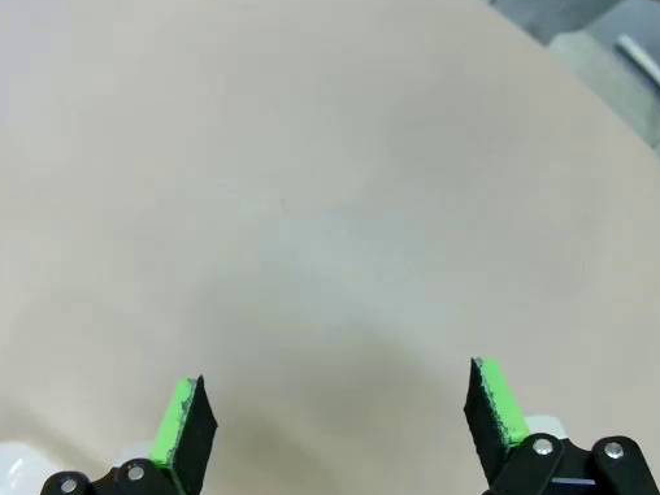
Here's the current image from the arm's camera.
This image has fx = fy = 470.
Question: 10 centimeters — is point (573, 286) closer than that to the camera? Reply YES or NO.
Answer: NO

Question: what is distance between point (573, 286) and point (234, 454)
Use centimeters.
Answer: Approximately 22.5 centimeters.

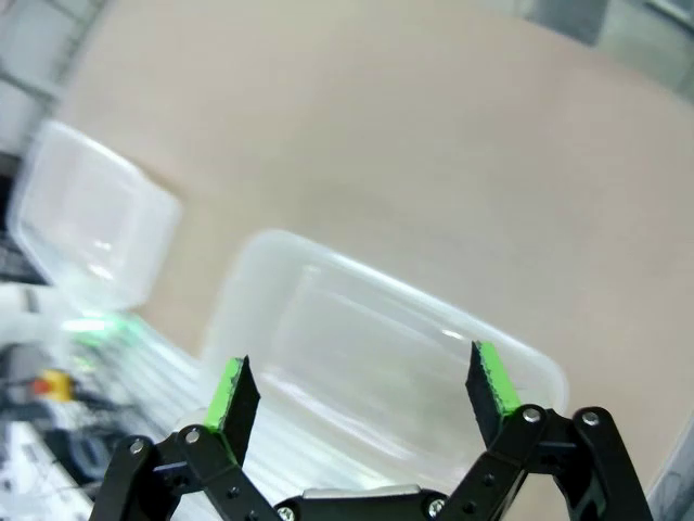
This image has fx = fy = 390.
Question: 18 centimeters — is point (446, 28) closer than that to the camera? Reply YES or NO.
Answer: NO

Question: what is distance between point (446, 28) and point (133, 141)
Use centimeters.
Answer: Approximately 51.0 centimeters.

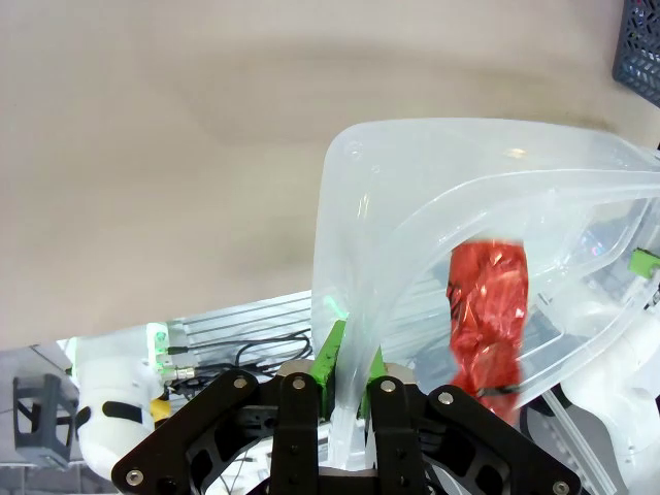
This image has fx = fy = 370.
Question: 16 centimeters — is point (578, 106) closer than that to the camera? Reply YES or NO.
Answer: NO

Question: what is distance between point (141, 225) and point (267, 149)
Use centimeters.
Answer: Approximately 13.3 centimeters.

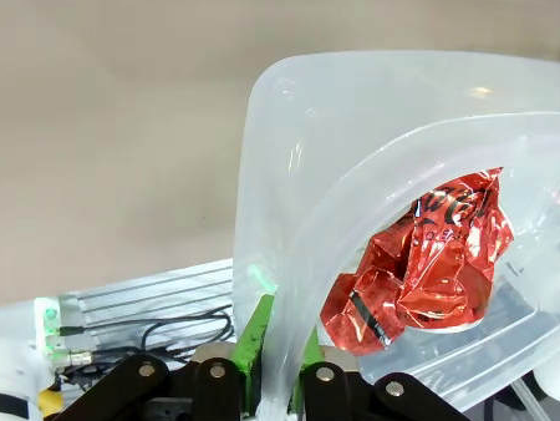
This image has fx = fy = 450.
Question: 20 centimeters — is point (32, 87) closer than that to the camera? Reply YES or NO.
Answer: NO

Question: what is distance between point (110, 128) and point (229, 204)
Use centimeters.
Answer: Approximately 12.8 centimeters.

